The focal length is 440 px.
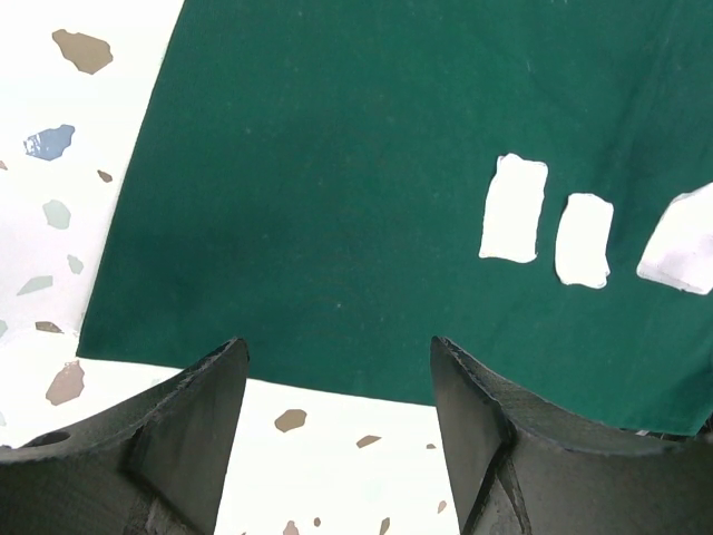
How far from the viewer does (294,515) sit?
0.869 ft

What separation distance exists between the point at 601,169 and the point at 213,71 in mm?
282

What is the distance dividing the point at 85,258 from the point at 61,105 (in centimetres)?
6.1

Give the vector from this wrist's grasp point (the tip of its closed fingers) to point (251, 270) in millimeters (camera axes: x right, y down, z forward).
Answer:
(-48, -25, 69)

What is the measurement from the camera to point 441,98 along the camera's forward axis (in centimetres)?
24.8

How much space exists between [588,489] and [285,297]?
0.19 meters

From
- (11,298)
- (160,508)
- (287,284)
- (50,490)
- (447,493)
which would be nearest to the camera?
(50,490)

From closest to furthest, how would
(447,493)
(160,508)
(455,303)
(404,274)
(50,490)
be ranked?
1. (50,490)
2. (160,508)
3. (404,274)
4. (455,303)
5. (447,493)

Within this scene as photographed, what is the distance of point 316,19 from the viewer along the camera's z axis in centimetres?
20.6

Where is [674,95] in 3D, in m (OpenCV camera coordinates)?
(0.253, -0.143, 0.350)

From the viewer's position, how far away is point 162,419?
8.2 centimetres

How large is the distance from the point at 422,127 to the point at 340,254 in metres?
0.09

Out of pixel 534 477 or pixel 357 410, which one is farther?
pixel 357 410

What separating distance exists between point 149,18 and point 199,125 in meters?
0.04

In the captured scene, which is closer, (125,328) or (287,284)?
(125,328)

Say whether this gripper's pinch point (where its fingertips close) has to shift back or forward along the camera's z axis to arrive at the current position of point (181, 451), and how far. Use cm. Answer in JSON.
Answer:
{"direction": "back", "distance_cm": 5.8}

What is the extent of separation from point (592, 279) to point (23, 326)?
36.4 cm

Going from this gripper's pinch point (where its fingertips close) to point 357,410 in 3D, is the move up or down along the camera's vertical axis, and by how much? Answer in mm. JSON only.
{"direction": "down", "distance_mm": 62}

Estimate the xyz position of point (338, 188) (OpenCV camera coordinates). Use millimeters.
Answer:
(-13, -43, 230)

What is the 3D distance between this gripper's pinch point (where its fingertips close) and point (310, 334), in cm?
9.5

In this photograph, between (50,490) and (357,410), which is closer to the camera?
(50,490)

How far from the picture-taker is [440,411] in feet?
0.44

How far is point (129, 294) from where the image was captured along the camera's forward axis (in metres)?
0.19

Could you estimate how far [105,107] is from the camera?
0.17 meters

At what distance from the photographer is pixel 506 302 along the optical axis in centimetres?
30.8

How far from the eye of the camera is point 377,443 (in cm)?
28.3

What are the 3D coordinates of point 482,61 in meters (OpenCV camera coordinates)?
(0.071, -0.124, 0.256)
